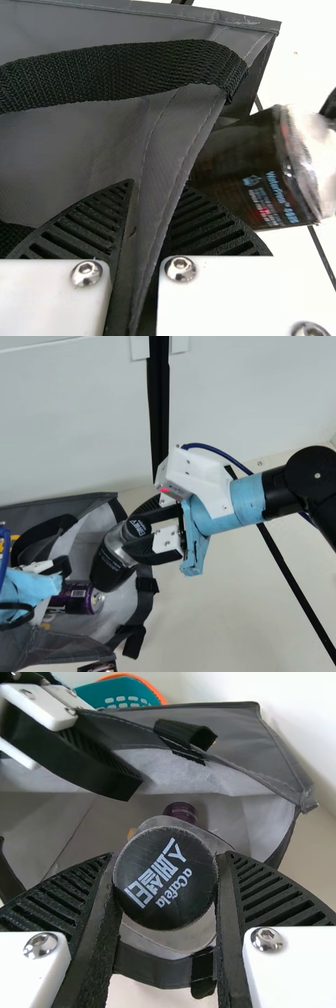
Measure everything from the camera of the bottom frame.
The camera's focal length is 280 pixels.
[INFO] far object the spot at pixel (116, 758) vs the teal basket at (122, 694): teal basket at (122, 694)
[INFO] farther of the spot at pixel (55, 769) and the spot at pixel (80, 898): spot at pixel (55, 769)
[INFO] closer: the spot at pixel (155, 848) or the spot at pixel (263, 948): spot at pixel (263, 948)
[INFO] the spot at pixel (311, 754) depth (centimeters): 42
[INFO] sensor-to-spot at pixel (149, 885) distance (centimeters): 10
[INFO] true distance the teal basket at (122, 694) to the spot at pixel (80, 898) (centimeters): 77
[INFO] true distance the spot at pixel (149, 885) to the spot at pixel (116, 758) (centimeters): 13
